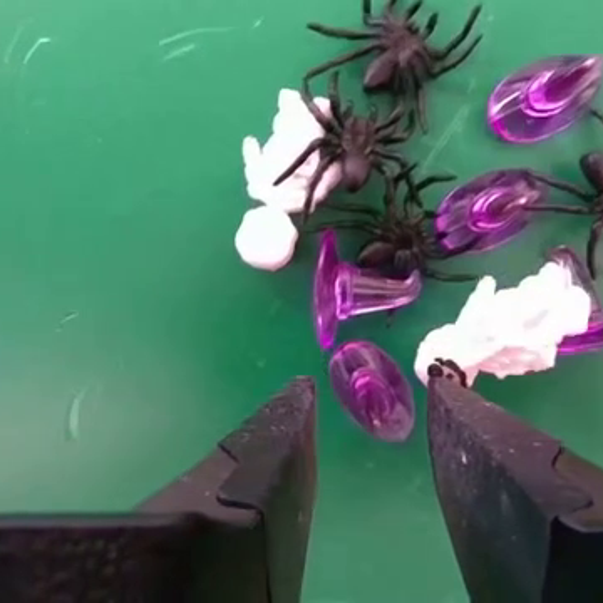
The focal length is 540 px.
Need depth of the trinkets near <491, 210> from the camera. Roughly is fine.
Estimated at 11 centimetres.
